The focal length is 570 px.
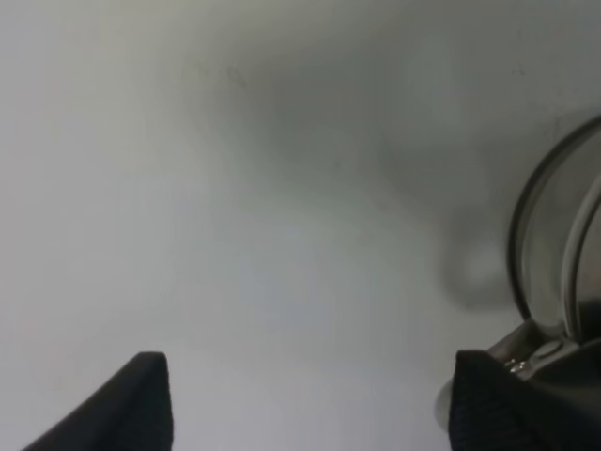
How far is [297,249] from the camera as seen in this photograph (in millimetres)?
218

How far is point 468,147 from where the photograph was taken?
195mm

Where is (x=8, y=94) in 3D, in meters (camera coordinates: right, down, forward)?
(-0.133, -0.060, 0.258)

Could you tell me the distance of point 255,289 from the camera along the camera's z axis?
225 mm

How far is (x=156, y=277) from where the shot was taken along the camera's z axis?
0.240 meters

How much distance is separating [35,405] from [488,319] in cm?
20.8

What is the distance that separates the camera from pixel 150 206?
0.782ft

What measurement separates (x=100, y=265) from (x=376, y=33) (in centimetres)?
15.0

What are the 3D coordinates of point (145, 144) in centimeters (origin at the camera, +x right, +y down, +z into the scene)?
(-6.6, -3.5, 23.7)

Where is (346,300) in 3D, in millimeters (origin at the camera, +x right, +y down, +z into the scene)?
(16, 27, 213)

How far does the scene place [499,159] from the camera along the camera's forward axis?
19.2cm

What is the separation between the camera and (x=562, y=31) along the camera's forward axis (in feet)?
0.600

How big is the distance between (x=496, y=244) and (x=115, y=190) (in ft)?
0.510

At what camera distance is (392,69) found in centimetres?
20.0

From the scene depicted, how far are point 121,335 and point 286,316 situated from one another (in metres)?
0.078

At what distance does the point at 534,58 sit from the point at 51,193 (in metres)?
0.203

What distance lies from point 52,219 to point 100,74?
68 millimetres

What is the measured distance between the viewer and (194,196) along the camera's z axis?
0.758ft
